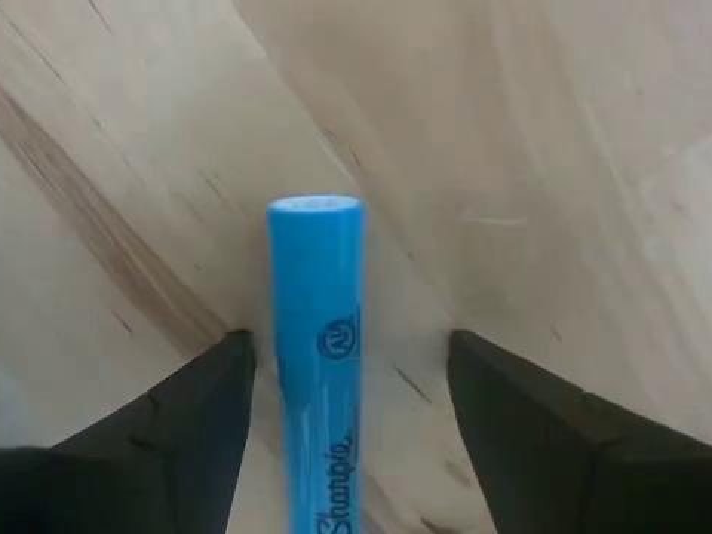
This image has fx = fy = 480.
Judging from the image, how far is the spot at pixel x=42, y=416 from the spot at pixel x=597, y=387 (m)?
0.129 m.
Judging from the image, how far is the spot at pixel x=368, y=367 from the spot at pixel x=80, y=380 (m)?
0.066 m.
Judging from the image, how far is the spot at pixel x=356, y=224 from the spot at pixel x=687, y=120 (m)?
0.068 m.
